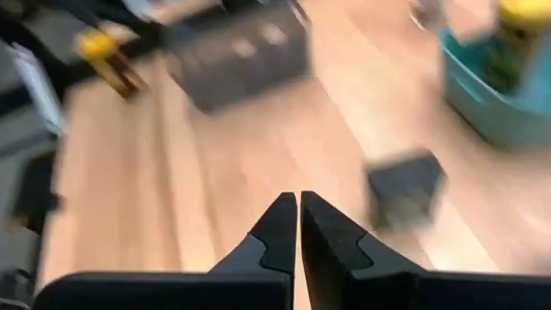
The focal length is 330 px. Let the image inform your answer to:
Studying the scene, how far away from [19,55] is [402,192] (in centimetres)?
62.4

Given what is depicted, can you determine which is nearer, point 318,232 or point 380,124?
point 318,232

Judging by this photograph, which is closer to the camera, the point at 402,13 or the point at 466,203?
the point at 466,203

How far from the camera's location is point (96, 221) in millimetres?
419

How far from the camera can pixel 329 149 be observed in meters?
0.395

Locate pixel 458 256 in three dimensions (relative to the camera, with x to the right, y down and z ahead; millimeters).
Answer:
(162, 90, 297)

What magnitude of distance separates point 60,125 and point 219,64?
328 mm

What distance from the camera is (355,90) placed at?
43.7 centimetres

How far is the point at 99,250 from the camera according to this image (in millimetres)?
393

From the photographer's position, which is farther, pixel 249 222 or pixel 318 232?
pixel 249 222

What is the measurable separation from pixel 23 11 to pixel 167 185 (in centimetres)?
23.7

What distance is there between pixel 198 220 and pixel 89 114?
0.322m

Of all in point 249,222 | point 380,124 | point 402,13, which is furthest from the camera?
point 402,13

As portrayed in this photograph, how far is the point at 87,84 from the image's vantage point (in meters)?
0.611

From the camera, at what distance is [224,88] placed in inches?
17.78

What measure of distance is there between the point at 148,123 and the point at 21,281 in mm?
258

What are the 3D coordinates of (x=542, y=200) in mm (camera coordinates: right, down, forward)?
(244, 41, 307)

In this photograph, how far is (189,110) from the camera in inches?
19.50

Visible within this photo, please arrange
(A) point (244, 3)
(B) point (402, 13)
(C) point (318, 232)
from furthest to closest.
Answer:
(A) point (244, 3)
(B) point (402, 13)
(C) point (318, 232)

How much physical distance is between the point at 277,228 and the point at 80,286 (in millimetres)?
47

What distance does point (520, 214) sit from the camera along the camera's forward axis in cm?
30.5

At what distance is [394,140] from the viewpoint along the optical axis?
38.0 centimetres

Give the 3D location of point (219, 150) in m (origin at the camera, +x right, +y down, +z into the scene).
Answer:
(-0.075, -0.006, 0.436)
